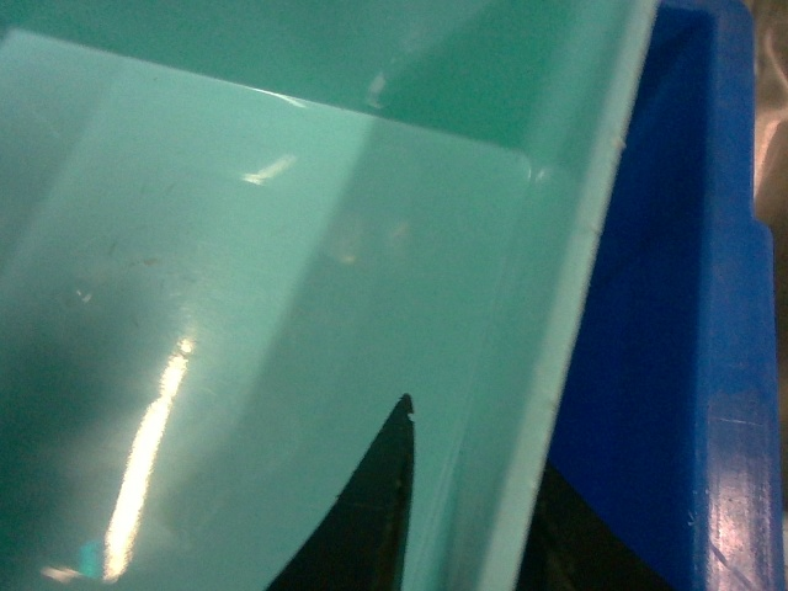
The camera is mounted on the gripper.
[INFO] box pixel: (248, 246)
